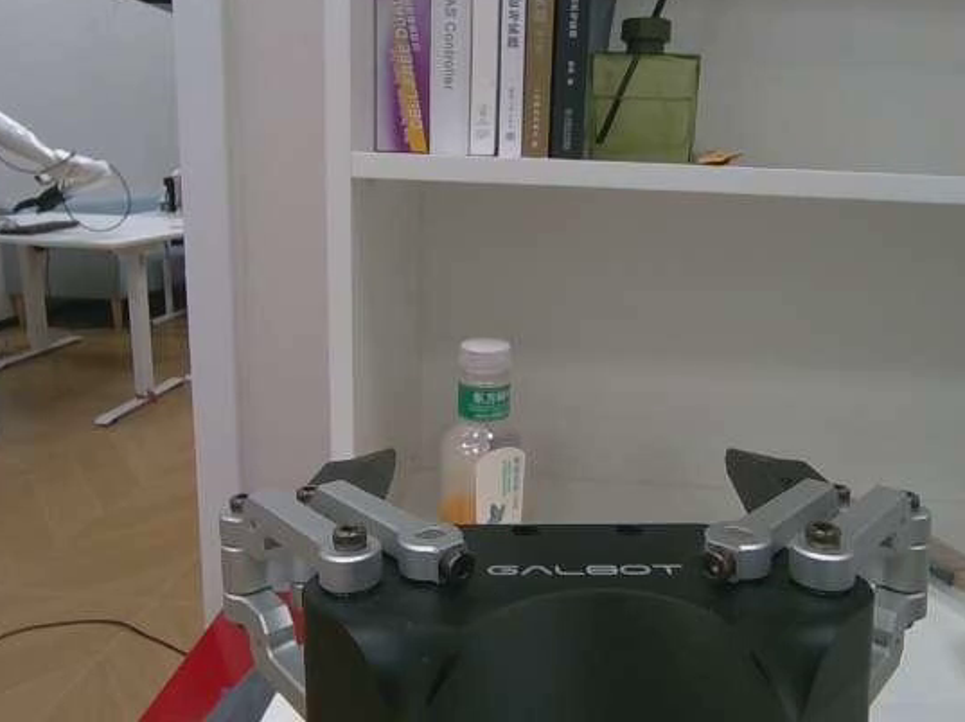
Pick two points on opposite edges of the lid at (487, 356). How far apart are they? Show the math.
Physical size ≈ 3.8 cm
Edge pixels: (459, 356), (509, 356)
Size in the image = 509 - 459 = 50 px
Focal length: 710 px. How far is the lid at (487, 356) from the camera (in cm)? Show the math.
Distance from the camera = focal length × physical size / size in the image = 710 × 3.8 / 50 = 54.0 cm
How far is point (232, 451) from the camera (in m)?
0.81
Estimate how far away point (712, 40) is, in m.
0.69
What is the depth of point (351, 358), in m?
0.52
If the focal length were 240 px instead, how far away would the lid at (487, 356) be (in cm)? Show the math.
Distance from the camera = focal length × physical size / size in the image = 240 × 3.8 / 50 = 18.2 cm
